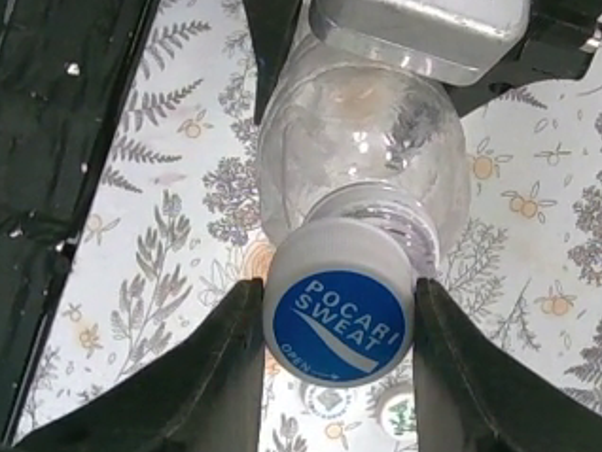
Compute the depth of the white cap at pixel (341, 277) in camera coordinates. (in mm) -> 131mm
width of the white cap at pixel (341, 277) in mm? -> 26mm
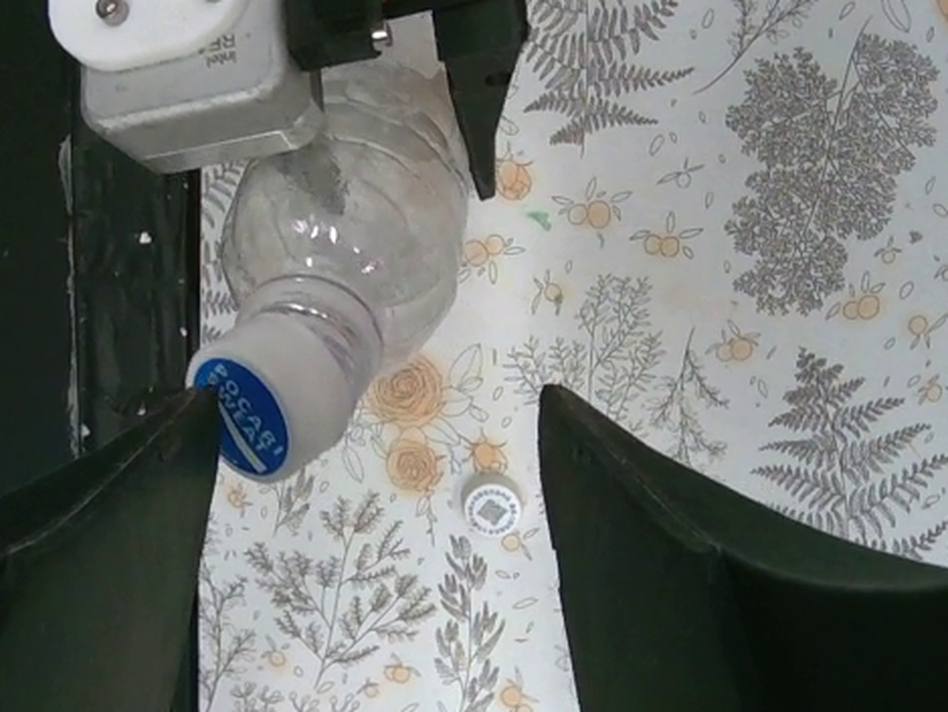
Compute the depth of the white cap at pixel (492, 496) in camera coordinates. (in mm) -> 396mm
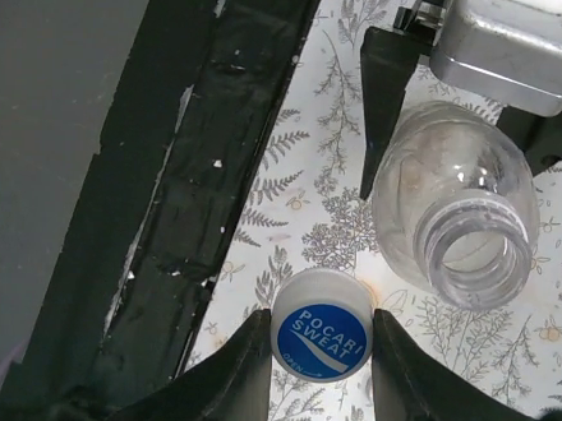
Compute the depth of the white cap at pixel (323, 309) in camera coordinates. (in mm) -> 131mm
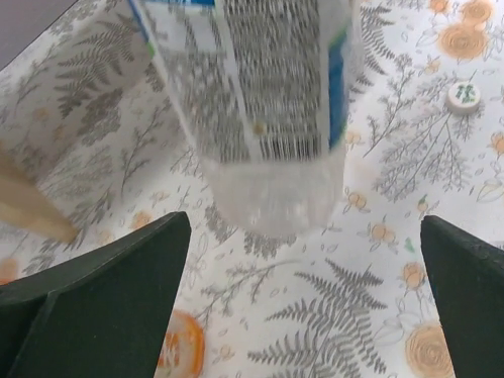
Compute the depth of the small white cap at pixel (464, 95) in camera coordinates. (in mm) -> 355mm
